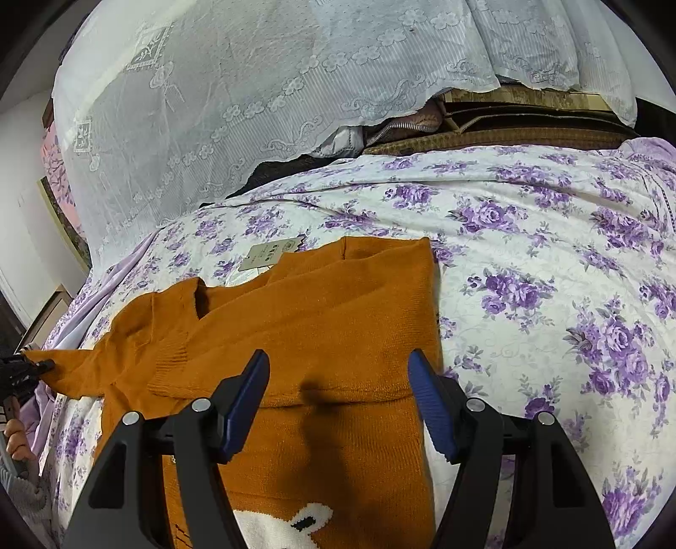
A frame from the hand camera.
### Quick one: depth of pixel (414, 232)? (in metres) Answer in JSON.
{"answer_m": 0.239}

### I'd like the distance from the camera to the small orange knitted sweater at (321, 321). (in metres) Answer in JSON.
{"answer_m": 0.172}

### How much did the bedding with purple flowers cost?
Can't tell from the photo.

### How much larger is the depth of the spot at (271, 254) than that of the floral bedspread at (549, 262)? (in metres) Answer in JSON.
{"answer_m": 0.154}

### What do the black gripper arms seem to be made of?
Probably plastic.

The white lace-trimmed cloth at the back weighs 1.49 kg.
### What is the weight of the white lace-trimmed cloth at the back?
The white lace-trimmed cloth weighs 1.49 kg.

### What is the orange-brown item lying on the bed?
It is a knitted sweater.

